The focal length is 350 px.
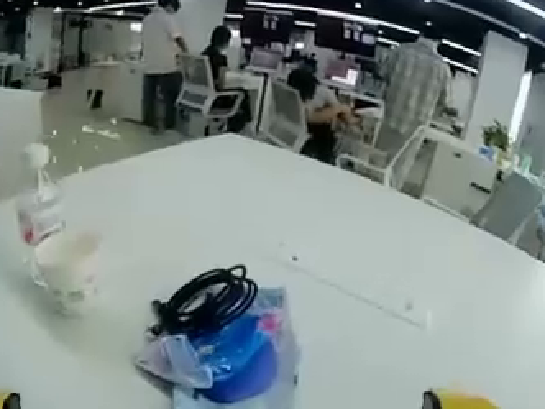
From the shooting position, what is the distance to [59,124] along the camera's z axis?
12.126 ft

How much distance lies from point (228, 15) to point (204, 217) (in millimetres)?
5790

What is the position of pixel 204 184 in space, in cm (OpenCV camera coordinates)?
(-14.8, -4.4, 75.2)

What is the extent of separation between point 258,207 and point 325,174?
35.2 cm

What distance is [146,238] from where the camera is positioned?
1.694 feet

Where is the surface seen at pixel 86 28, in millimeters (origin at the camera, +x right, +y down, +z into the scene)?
(-2951, -3089, 4694)

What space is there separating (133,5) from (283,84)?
408.2 cm

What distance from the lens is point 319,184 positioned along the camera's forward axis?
897 mm

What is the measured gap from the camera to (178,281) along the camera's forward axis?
0.44 m

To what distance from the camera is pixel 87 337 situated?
0.32m

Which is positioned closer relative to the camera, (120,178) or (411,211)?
(120,178)

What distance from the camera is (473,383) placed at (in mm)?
363

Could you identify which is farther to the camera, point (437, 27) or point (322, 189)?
point (437, 27)

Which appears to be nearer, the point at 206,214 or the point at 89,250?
the point at 89,250

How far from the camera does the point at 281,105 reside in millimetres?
2605

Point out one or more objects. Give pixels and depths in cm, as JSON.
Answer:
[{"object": "packet", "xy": [240, 370], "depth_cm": 29.8}]

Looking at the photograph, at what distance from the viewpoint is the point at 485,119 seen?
440.1 cm

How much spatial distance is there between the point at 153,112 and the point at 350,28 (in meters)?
2.24
